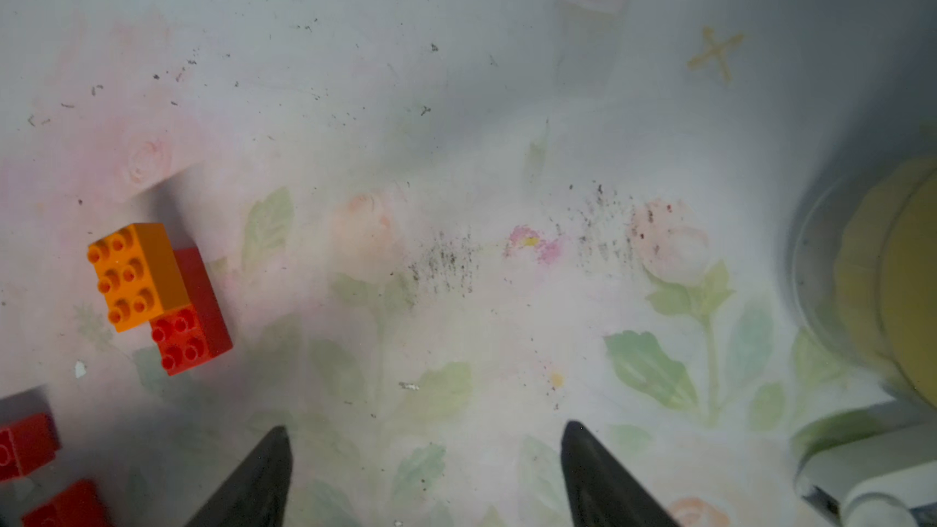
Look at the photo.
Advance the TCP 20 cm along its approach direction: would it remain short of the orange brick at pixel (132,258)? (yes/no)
No.
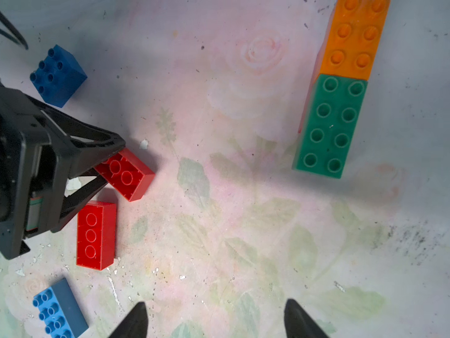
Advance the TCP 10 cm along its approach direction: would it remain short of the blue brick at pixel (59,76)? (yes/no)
Yes.
